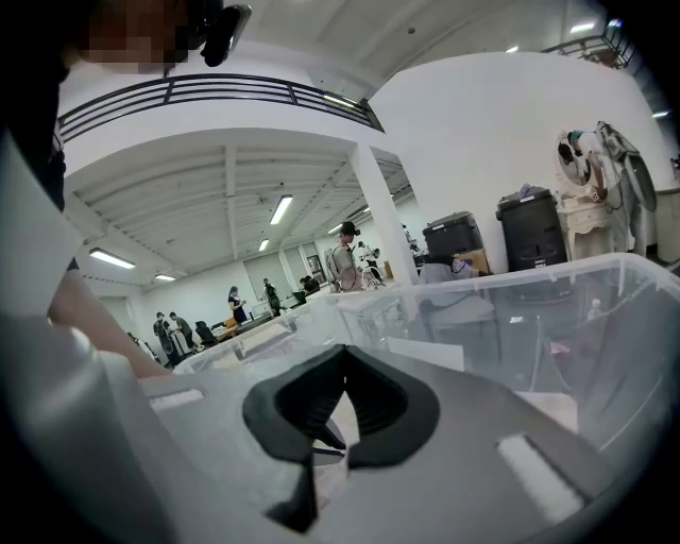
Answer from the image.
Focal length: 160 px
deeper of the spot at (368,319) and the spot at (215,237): spot at (215,237)
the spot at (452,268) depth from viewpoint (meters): 1.13
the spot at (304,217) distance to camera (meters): 4.22
